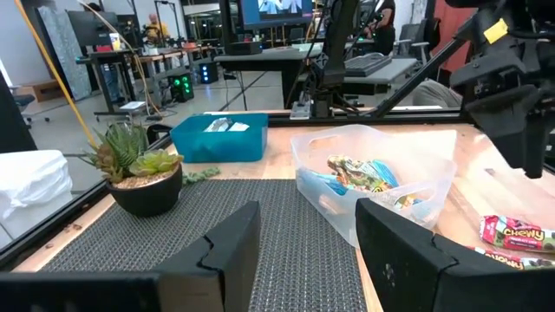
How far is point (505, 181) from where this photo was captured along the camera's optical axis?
432 mm

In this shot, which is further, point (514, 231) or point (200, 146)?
point (200, 146)

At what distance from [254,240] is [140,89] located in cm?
511.6

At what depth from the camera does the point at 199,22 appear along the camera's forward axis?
4.931 metres

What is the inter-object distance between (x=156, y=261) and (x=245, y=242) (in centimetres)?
28.7

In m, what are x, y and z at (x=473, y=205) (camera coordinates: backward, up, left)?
(-0.378, -0.064, -0.264)

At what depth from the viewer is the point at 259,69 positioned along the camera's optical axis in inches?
47.83

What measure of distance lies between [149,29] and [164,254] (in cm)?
517.1

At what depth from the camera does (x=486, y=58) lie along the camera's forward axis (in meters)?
0.267

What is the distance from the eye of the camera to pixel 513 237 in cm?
30.0

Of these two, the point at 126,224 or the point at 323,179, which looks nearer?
the point at 323,179

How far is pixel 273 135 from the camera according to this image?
2.253ft

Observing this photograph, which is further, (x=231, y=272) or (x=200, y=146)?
(x=200, y=146)

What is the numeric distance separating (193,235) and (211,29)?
5.298 meters

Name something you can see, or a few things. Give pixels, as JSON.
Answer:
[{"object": "clear bin", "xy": [373, 183]}]

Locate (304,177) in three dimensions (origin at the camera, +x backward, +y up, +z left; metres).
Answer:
(-0.396, -0.026, -0.035)

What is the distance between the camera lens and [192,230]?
14.34 inches

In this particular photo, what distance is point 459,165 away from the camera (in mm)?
485
